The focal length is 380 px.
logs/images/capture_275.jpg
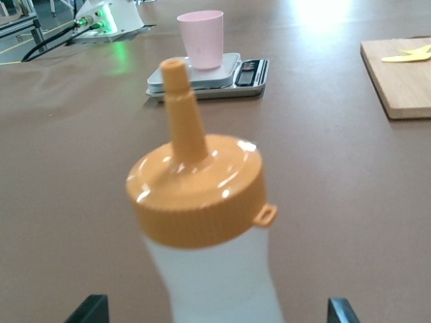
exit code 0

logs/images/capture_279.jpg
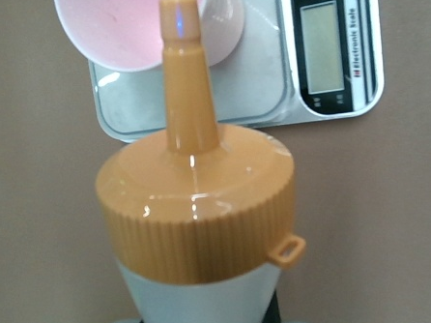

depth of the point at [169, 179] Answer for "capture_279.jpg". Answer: 80 mm
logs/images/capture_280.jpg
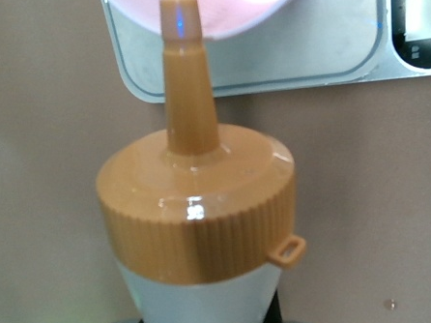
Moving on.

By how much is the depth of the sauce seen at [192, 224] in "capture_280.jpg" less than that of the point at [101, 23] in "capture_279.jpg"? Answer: 124 mm
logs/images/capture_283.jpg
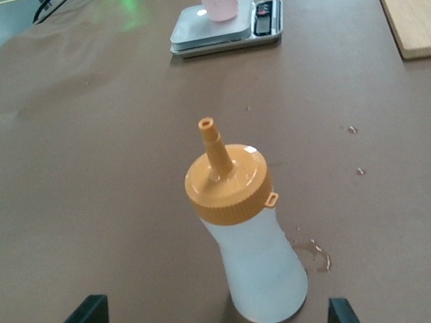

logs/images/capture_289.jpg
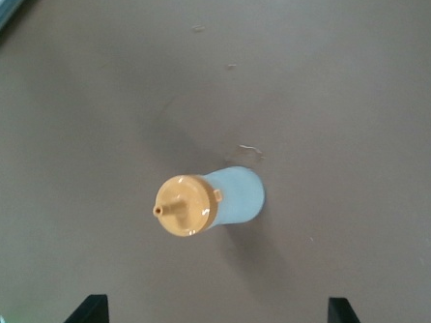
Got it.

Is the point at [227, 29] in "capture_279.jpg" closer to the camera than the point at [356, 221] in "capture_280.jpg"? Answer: yep
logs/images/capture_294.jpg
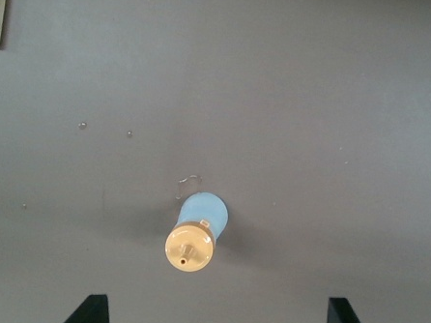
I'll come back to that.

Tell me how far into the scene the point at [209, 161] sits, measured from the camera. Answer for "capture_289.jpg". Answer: 490 mm
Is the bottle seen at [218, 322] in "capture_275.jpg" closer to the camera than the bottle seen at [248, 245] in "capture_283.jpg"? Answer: yep
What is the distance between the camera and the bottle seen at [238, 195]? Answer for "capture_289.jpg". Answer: 389 mm
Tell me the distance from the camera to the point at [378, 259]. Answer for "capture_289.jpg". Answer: 413 mm
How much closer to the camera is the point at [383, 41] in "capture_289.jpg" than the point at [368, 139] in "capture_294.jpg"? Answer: 125 mm
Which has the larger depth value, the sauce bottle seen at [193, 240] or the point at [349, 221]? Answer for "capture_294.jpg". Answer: the point at [349, 221]
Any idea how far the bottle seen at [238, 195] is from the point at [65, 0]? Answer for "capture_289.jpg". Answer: 416 mm
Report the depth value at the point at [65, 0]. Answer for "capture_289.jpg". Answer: 578 mm
